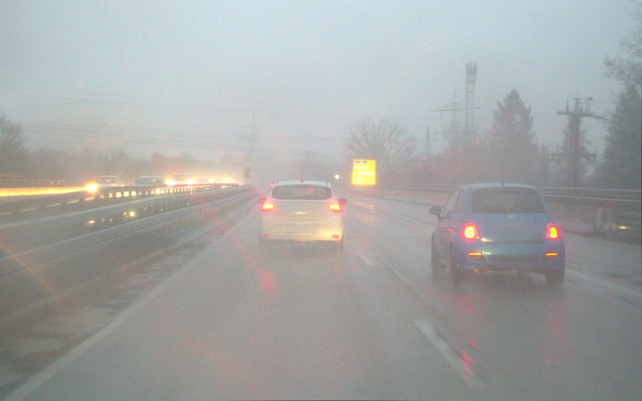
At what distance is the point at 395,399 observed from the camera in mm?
8203

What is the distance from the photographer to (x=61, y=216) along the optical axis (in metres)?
22.4

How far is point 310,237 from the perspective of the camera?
22.0 metres

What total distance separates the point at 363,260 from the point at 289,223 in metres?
1.59

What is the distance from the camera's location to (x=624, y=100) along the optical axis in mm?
15333

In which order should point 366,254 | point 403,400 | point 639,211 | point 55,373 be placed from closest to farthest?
point 403,400 → point 55,373 → point 639,211 → point 366,254

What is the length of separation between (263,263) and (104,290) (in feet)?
23.3

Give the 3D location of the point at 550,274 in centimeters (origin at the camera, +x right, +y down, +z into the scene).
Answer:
(310, 104, 1535)

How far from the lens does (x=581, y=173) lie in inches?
610

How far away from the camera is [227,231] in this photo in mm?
21844

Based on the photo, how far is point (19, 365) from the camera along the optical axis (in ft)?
30.1

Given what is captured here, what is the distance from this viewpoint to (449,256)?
50.6 ft

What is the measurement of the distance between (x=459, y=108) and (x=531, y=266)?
7.57 ft

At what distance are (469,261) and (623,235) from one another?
82.3 inches

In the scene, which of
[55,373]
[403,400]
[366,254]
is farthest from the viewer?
[366,254]

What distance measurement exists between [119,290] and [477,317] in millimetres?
4756

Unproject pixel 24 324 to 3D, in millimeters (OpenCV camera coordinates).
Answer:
(-2982, 1293, 11613)

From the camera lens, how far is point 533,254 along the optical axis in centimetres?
1525

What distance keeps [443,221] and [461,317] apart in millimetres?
1304

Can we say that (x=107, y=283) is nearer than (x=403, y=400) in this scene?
No

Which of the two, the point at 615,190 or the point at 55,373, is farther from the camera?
the point at 615,190

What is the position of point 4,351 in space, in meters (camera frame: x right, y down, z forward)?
(-2.74, 1.34, 9.97)
